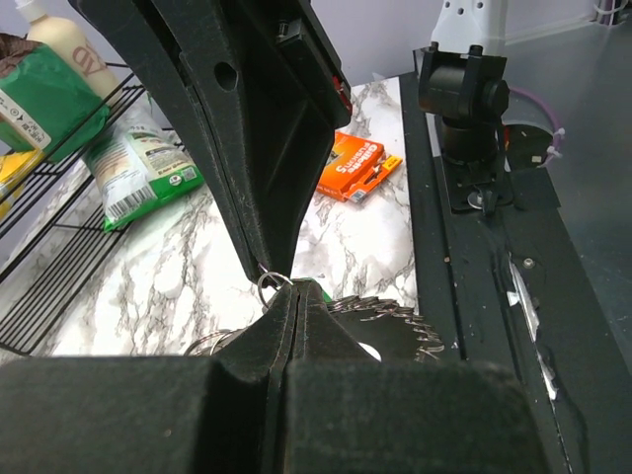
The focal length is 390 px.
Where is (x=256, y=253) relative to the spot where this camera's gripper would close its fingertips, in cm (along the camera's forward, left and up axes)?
(0.3, 1.8, 1.4)

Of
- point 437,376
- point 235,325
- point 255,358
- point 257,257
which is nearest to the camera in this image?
point 437,376

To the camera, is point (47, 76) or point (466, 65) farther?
point (47, 76)

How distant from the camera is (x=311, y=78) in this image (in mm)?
163

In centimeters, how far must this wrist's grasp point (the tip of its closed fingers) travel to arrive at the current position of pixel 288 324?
4.9

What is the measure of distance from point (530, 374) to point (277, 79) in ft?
1.05

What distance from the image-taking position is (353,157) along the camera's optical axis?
0.55 metres

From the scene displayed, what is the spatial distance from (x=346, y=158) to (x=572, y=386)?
375 mm

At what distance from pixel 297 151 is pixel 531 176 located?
39.1 centimetres

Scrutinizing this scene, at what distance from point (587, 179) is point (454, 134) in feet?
0.51

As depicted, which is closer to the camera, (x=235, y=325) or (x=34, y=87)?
(x=235, y=325)

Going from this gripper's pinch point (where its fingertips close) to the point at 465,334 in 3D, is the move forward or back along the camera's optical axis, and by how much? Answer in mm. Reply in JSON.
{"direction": "forward", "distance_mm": 221}

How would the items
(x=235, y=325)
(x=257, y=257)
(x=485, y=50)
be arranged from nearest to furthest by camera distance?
(x=257, y=257)
(x=485, y=50)
(x=235, y=325)

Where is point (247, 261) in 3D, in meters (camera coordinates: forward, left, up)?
(0.155, 0.028, -0.008)

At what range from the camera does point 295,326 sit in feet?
0.33

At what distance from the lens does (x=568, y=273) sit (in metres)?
0.37

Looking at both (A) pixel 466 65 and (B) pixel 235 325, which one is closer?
(A) pixel 466 65

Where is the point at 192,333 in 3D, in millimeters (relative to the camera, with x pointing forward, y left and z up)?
(463, 152, -110)

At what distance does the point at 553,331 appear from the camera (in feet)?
1.13

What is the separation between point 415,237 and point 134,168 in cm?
42.9

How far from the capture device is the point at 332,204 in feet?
1.74

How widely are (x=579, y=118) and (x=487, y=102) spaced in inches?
7.37

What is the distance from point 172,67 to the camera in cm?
13.7

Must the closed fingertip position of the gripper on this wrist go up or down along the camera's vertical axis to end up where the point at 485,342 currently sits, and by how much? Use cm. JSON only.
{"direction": "down", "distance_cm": 7.5}

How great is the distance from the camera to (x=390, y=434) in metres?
0.03

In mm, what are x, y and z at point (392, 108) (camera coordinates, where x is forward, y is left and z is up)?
(632, -121, 219)

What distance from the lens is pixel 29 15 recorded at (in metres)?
0.53
